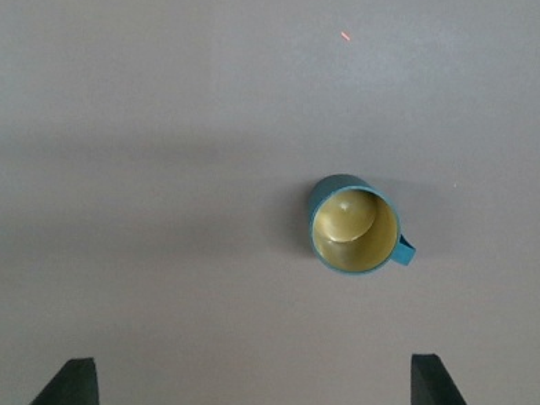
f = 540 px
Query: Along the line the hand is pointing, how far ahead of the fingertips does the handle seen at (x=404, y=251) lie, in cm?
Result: 33 cm
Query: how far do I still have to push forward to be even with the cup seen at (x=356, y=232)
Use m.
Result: 0.40 m
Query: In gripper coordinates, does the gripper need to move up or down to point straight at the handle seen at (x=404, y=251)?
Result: down
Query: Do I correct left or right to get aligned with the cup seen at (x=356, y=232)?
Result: right
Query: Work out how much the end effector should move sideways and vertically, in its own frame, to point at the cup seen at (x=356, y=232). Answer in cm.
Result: 9 cm right, 5 cm down
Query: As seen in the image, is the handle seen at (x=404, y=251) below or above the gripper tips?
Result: above
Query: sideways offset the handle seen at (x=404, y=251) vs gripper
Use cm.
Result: 12 cm right
